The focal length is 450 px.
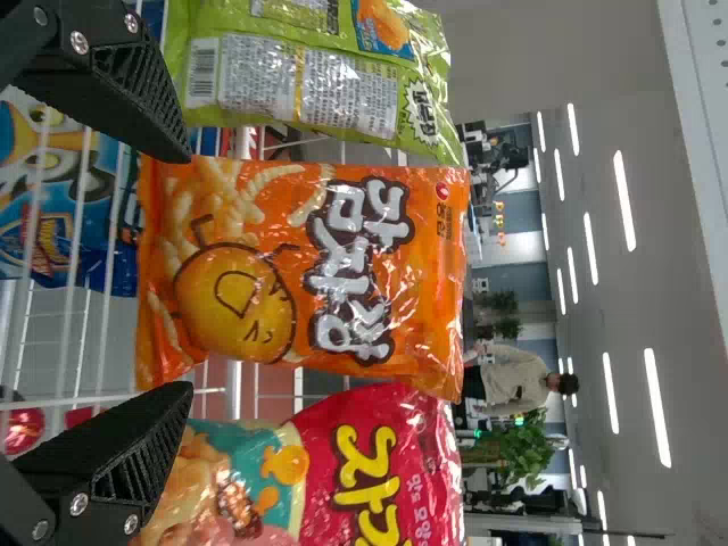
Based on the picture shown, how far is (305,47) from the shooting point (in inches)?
12.82

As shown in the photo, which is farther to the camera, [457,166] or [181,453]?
[457,166]

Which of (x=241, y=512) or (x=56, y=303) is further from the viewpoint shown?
(x=56, y=303)

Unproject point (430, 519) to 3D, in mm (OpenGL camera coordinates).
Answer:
(40, -161, -286)

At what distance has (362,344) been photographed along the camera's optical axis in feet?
0.94

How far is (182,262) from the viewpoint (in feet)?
0.87

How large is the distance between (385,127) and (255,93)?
96mm

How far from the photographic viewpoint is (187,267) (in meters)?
0.27

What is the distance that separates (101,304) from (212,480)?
0.17m

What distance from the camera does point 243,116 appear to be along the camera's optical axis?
32.5 cm

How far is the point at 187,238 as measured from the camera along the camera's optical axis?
0.27 meters

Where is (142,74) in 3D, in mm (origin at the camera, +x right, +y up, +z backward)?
(-66, 57, -130)

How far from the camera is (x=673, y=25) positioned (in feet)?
1.02

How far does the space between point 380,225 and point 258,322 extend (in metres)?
0.10

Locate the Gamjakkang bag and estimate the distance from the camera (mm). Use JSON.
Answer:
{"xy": [302, 273], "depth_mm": 279}

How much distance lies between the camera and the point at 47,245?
0.33 metres

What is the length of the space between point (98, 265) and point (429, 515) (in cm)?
29.7
